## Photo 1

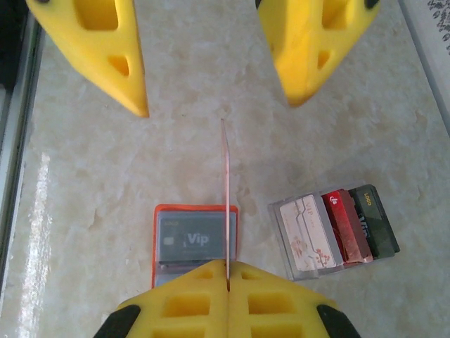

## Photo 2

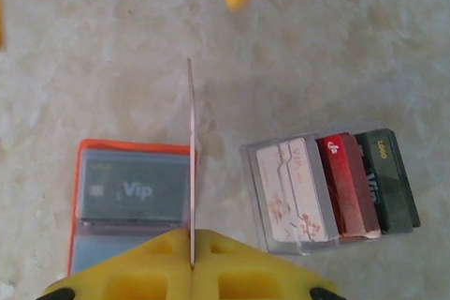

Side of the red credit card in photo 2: right.
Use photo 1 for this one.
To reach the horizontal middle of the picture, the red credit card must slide left.
